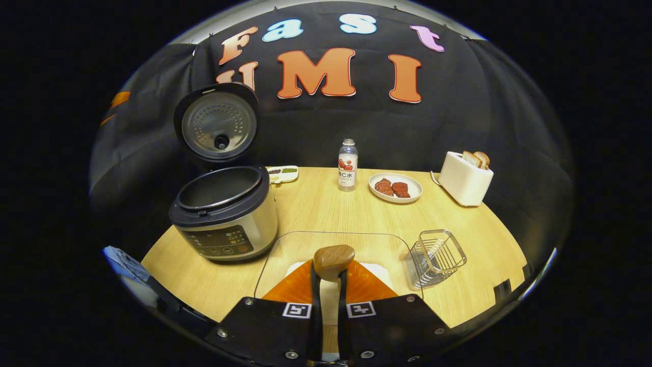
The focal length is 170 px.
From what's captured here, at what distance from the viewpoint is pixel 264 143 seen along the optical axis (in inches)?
31.22

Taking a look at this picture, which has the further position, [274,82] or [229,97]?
[274,82]

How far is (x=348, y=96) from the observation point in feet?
2.00

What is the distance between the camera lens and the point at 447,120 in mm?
569

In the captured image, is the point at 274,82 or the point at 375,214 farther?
the point at 274,82

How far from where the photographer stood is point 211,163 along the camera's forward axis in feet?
1.15

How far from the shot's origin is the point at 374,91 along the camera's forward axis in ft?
1.89

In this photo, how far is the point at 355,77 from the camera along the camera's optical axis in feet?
1.80

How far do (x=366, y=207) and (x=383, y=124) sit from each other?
452 mm

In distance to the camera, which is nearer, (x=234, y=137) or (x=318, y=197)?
(x=234, y=137)

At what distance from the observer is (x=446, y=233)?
0.22 meters

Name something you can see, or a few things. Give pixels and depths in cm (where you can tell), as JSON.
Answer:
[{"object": "light wooden table", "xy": [326, 209], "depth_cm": 47.5}, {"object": "small clear bottle", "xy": [348, 164]}, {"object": "brown wooden spoon", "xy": [333, 261], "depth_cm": 10.6}, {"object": "wire chopstick holder", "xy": [437, 257]}]

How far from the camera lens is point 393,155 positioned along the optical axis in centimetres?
73.3

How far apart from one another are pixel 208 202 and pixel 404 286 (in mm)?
479

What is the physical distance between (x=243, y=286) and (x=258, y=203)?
19.2 cm

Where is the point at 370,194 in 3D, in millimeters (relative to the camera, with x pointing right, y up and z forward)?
(149, -29, 545)

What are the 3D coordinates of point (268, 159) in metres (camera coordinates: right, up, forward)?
(-0.322, 0.171, 0.845)

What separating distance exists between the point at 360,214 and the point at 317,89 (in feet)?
2.03
